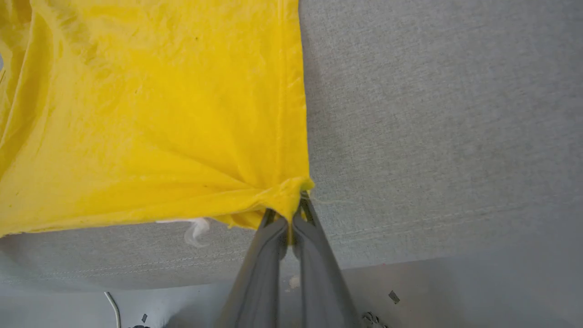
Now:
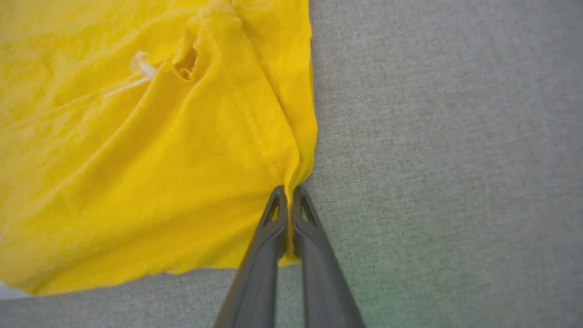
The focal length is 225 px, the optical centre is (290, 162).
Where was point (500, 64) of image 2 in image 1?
out of view
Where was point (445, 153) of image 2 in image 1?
[389, 13]
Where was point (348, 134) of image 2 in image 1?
[323, 13]
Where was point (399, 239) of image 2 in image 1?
[357, 70]
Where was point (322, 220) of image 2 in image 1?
[307, 66]
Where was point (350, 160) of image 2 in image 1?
[325, 28]
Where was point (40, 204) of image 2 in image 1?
[145, 79]
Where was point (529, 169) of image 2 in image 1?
[453, 14]
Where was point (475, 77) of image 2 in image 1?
out of view
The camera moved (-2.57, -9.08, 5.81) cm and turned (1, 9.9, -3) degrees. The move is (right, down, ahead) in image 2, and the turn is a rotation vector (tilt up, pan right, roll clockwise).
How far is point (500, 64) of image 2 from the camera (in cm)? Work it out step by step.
In image 1: out of view, so can't triangulate
Depth by eye ≈ 10.9 cm
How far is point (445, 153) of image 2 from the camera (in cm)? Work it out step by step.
In image 1: (389, 13)
Lens distortion: small
Without the rotation = (389, 13) rotated by (-1, -9.9, 3) degrees = (352, 31)
Parallax in y = 31 − 153 = -122 px
Pixels from centre = 31 − 162 = -131 px
Depth = (focal length × move down − pixels from centre × move ahead) / parallax = (225 × (-9.08) − (-131) × 5.81) / (-122) = (-2043 − (-761.11)) / (-122) = -1281.89 / (-122) = 10.5 cm
